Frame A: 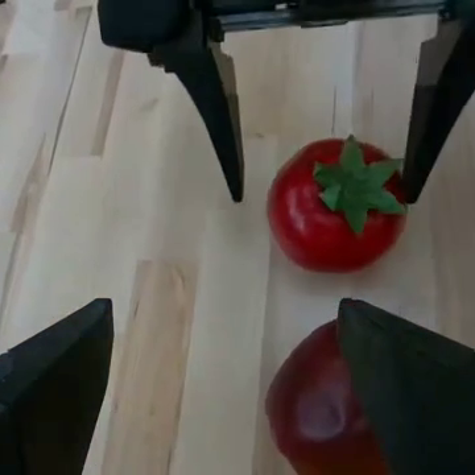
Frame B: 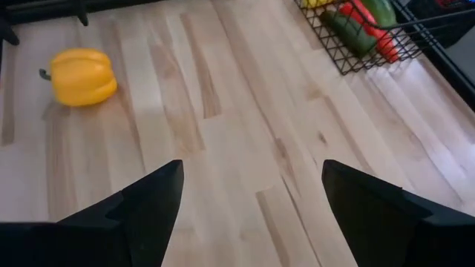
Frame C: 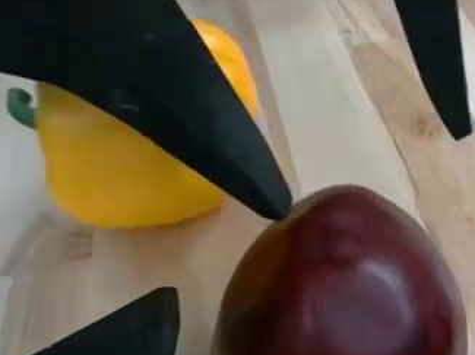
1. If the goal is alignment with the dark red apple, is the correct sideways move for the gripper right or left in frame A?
Right.
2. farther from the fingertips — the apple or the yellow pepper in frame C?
The yellow pepper.
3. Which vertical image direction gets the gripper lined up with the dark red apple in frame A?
Down.
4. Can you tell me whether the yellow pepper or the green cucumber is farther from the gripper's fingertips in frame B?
The green cucumber.
